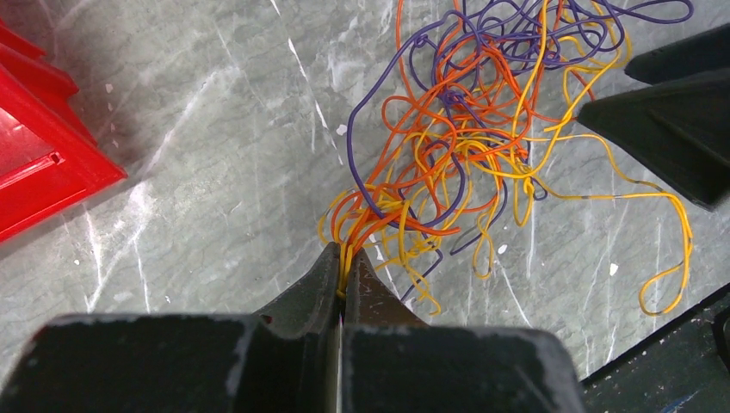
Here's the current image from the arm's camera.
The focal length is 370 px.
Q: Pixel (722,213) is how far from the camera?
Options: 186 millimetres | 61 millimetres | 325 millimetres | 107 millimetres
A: 325 millimetres
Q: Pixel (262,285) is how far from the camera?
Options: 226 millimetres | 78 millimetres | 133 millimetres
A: 226 millimetres
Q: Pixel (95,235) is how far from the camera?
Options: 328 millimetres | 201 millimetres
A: 201 millimetres
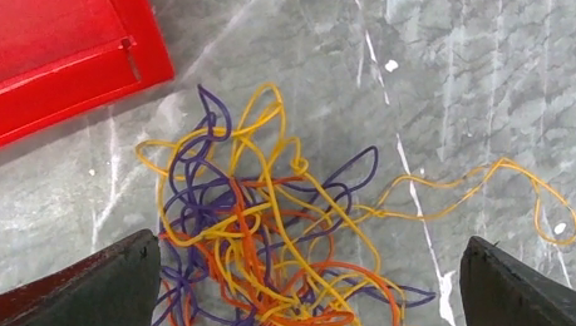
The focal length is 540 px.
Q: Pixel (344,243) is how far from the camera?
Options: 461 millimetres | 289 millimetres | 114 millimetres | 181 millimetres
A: 289 millimetres
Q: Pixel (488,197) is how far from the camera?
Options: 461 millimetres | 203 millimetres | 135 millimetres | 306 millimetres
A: 306 millimetres
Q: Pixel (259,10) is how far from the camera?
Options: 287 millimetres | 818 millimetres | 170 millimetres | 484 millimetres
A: 287 millimetres
